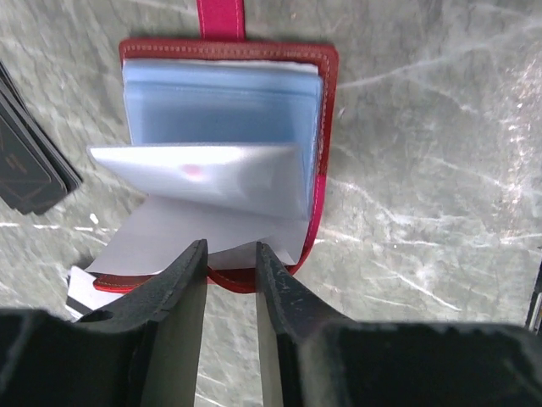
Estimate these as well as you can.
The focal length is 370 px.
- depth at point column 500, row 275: 0.19 meters.
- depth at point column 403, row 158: 0.17 meters.
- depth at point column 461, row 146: 0.16 meters.
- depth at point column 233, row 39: 0.16 meters.
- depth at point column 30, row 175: 0.22 meters.
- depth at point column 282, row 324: 0.07 meters.
